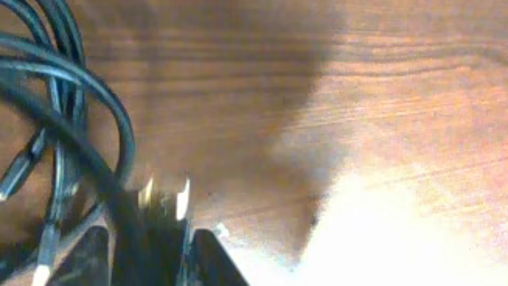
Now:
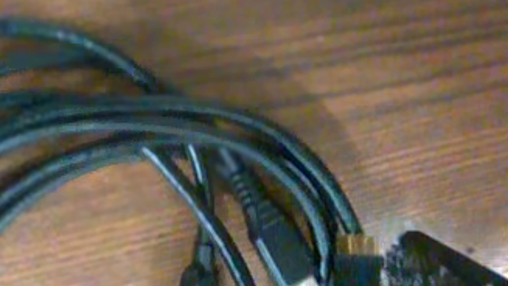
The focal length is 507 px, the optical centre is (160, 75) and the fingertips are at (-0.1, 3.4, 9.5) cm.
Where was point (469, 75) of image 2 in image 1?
[219, 81]
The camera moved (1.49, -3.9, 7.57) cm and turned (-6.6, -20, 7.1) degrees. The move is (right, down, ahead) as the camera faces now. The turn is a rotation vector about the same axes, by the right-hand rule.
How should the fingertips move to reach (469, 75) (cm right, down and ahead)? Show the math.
Same point in image 1: (219, 81)
Lens distortion: small
With the camera's turn undone = (219, 81) rotated by (6.6, 20, -7.1) degrees = (412, -1)
Disparity in y = -1 - 75 = -76 px
Pixels from centre = -1 - 75 = -76 px
Depth = (focal length * move down - pixels from centre * move ahead) / disparity = (507 * (-3.9) - (-76) * 7.57) / (-76) = (-1977.3 - (-575.32)) / (-76) = -1401.98 / (-76) = 18.4 cm
Right of the camera ~ 11.4 cm
Down from the camera ~ 0.0 cm
From the fingertips = (right, down, depth) - fingertips = (11.4, 0.0, 18.4) - (-0.1, 3.4, 9.5) = (11.5, -3.4, 8.9) cm
Between the fingers? no
